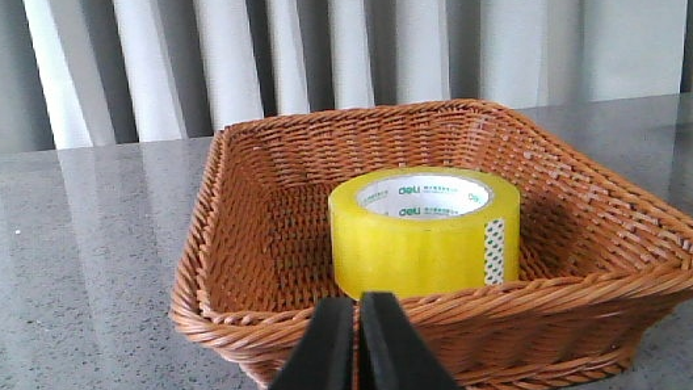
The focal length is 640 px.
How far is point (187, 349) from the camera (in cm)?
34.5
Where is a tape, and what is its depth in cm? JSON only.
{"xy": [418, 230], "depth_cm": 32.4}
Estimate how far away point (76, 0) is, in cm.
70.7
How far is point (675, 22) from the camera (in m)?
0.766
